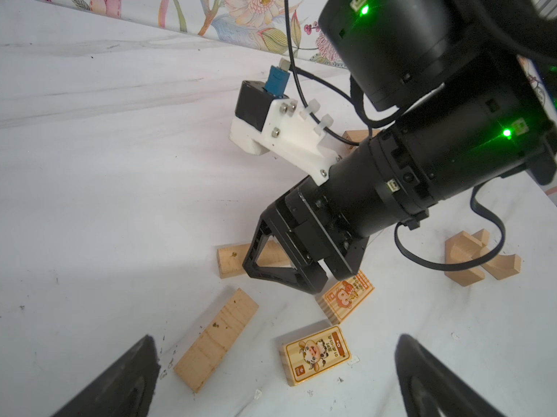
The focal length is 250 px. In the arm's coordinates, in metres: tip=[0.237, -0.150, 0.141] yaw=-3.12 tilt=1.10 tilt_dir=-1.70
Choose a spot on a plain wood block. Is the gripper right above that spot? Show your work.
Plain wood block: pixel (202, 358)
Spot straight below the gripper: (228, 376)
Error right in the picture ~ -0.023 m
Error up in the picture ~ 0.009 m
Picture right, in the arm's axes = (cos(yaw), sin(yaw)) = (cos(-3.12), sin(-3.12)) = (-1.000, -0.022)
Picture up, in the arm's axes = (-sin(yaw), cos(yaw)) = (0.022, -1.000)
Move = error right * picture right + error up * picture up = -0.023 * (-1.000, -0.022) + 0.009 * (0.022, -1.000) = (0.023, -0.008) m
Target = tip + move = (0.237, -0.150) + (0.023, -0.008) = (0.260, -0.158) m
Length of the move = sqrt(0.023**2 + (-0.008)**2) = 0.024 m
Lined up (within 0.02 m)? 0.024 >= 0.02, so no
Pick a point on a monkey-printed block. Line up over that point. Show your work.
Monkey-printed block: pixel (311, 355)
Spot straight below the gripper: (228, 376)
Error right in the picture ~ 0.067 m
Error up in the picture ~ 0.014 m
Picture right, in the arm's axes = (cos(yaw), sin(yaw)) = (cos(-3.12), sin(-3.12)) = (-1.000, -0.022)
Picture up, in the arm's axes = (-sin(yaw), cos(yaw)) = (0.022, -1.000)
Move = error right * picture right + error up * picture up = 0.067 * (-1.000, -0.022) + 0.014 * (0.022, -1.000) = (-0.067, -0.015) m
Target = tip + move = (0.237, -0.150) + (-0.067, -0.015) = (0.170, -0.165) m
Length of the move = sqrt((-0.067)**2 + (-0.015)**2) = 0.069 m
Lined up before the move (within 0.02 m)? 0.069 >= 0.02, so no
